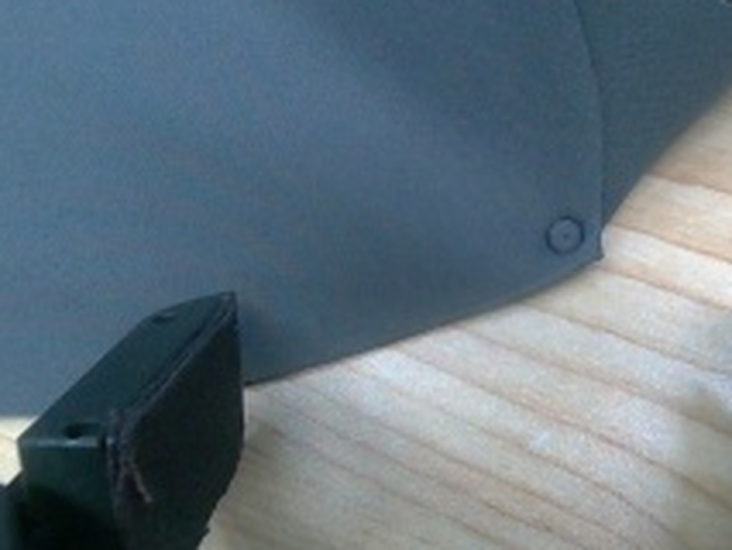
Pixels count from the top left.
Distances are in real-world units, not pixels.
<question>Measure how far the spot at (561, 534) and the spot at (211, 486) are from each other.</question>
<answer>1.9 inches</answer>
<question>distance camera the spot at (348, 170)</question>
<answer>4.3 inches</answer>
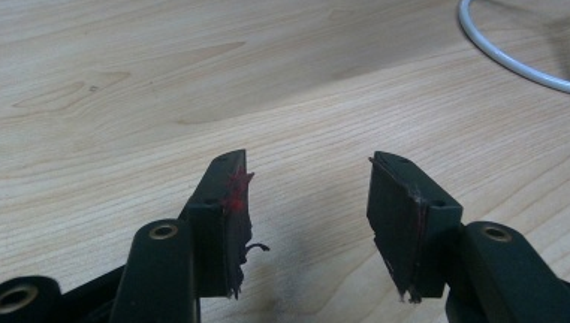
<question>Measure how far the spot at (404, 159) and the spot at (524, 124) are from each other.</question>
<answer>4.6 inches</answer>
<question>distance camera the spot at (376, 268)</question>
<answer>4.9 inches</answer>
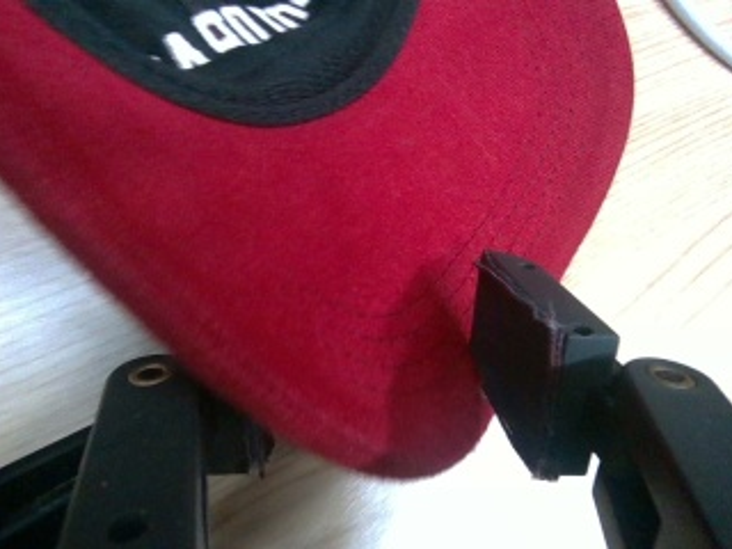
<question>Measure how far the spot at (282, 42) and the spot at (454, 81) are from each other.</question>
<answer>2.0 inches</answer>
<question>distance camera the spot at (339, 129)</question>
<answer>4.7 inches</answer>
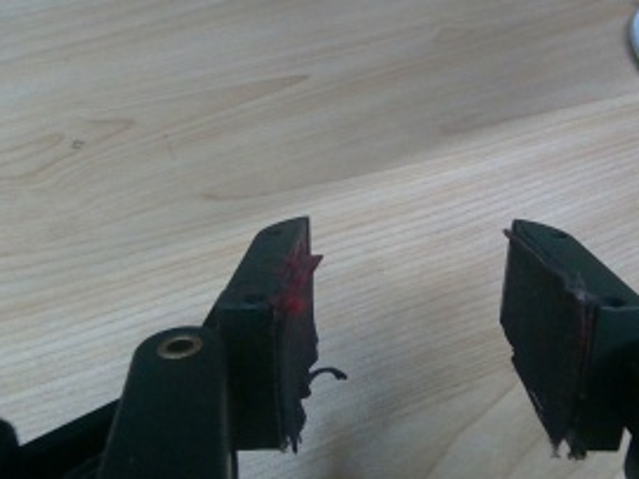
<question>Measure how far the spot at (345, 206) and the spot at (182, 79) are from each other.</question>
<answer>3.9 inches</answer>
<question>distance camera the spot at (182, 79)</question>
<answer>8.6 inches</answer>
